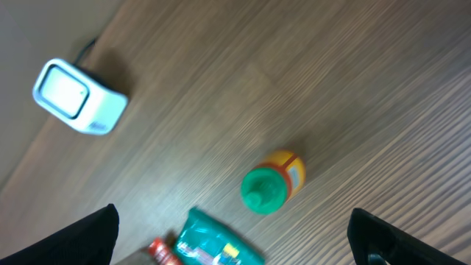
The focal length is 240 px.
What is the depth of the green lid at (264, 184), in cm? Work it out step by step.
True size ≈ 4.4 cm
Opposite edges: (264, 168), (264, 213)
Size in the image = 213 - 168 = 45 px
Depth = focal length * true size / size in the image = 240 * 4.4 / 45 = 23.5 cm
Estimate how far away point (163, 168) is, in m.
0.422
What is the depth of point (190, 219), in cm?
38.7
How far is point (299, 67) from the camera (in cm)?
34.6
